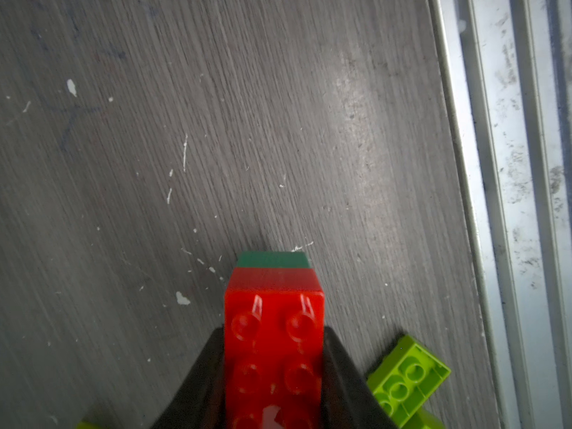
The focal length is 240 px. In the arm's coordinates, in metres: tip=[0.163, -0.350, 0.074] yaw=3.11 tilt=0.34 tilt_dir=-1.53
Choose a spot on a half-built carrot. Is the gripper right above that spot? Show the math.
Half-built carrot: at (274, 297)
Where the gripper would land: (268, 342)
Offset right in the image ≈ 0.003 m
Offset up in the image ≈ 0.029 m
Image right, in the arm's axes = (cos(yaw), sin(yaw)) = (cos(3.11), sin(3.11)) = (-1.000, 0.032)
Image up, in the arm's axes = (-sin(yaw), cos(yaw)) = (-0.032, -1.000)
Move = offset right * image right + offset up * image up = 0.003 * (-1.000, 0.032) + 0.029 * (-0.032, -1.000) = (-0.004, -0.029) m
New position = tip + move = (0.163, -0.350) + (-0.004, -0.029) = (0.159, -0.379) m
Length of the move = sqrt((-0.004)^2 + (-0.029)^2) = 0.029 m
Lined up (within 0.02 m)? 0.029 >= 0.02, so no
